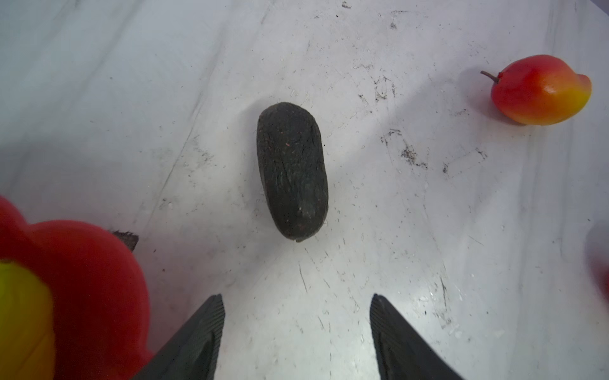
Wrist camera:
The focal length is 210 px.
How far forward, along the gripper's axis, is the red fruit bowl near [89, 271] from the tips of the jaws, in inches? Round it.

1in

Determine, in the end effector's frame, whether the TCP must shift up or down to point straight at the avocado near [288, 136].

up

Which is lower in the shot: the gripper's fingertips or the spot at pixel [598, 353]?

the spot at pixel [598, 353]

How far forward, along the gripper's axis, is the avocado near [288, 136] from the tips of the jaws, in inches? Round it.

3in

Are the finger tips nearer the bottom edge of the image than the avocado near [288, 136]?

yes

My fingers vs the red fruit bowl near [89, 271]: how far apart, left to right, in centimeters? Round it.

left by 12cm

